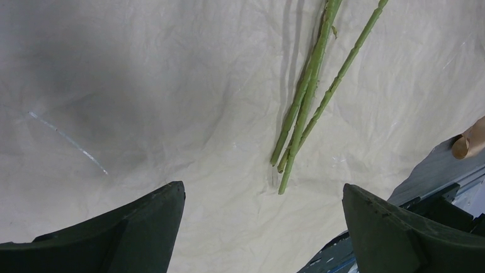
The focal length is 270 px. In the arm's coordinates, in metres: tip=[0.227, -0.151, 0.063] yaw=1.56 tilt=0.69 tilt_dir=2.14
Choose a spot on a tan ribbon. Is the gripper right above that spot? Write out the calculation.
Tan ribbon: at (472, 143)
Spot straight below the gripper: (219, 148)
Gap right in the image: about 0.403 m
Gap up in the image: about -0.104 m
Image right, in the arm's axes = (cos(yaw), sin(yaw)) = (cos(1.56), sin(1.56)) = (0.011, 1.000)
Image up, in the arm's axes = (-sin(yaw), cos(yaw)) = (-1.000, 0.011)
Move = gap right * image right + gap up * image up = 0.403 * (0.011, 1.000) + (-0.104) * (-1.000, 0.011) = (0.108, 0.402) m
New position = tip + move = (0.227, -0.151) + (0.108, 0.402) = (0.335, 0.251) m
Distance to move = sqrt(0.108^2 + 0.402^2) = 0.416 m
Lined up (within 0.02 m)? 0.416 >= 0.02, so no
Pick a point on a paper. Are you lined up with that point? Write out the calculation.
Paper: at (147, 84)
Spot straight below the gripper: (219, 148)
Gap right in the image: about -0.038 m
Gap up in the image: about 0.051 m
Image right, in the arm's axes = (cos(yaw), sin(yaw)) = (cos(1.56), sin(1.56)) = (0.011, 1.000)
Image up, in the arm's axes = (-sin(yaw), cos(yaw)) = (-1.000, 0.011)
Move = gap right * image right + gap up * image up = -0.038 * (0.011, 1.000) + 0.051 * (-1.000, 0.011) = (-0.051, -0.037) m
New position = tip + move = (0.227, -0.151) + (-0.051, -0.037) = (0.176, -0.188) m
Distance to move = sqrt((-0.051)^2 + (-0.037)^2) = 0.063 m
Lined up (within 0.02 m)? 0.063 >= 0.02, so no
